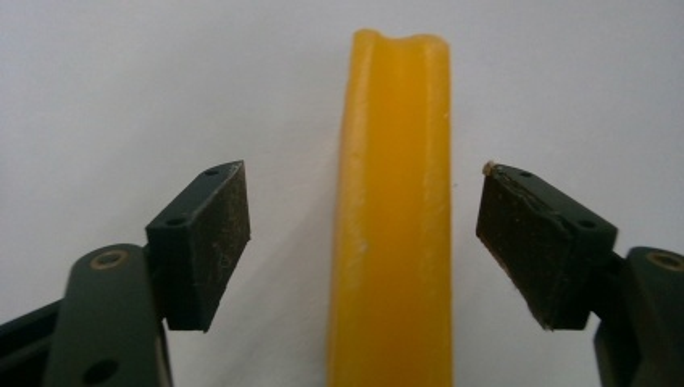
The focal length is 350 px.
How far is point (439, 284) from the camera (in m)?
0.085
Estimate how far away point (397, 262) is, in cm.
8.6
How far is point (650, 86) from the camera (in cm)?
17.6
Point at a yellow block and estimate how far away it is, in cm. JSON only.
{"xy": [391, 308], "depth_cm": 8.3}
